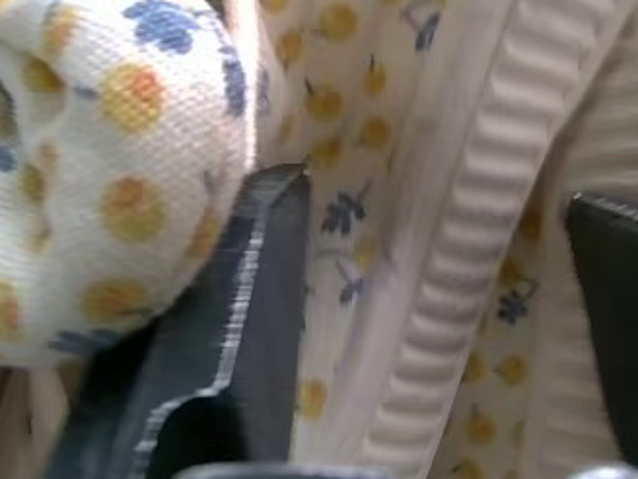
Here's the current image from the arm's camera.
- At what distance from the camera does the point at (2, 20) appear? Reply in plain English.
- The distance from the camera to the point at (2, 20) is 0.064 metres.
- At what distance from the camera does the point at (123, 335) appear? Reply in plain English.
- The distance from the camera to the point at (123, 335) is 0.066 metres.
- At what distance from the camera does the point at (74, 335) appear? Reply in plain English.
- The distance from the camera to the point at (74, 335) is 0.064 metres.
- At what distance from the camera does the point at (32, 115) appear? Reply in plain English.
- The distance from the camera to the point at (32, 115) is 0.063 metres.
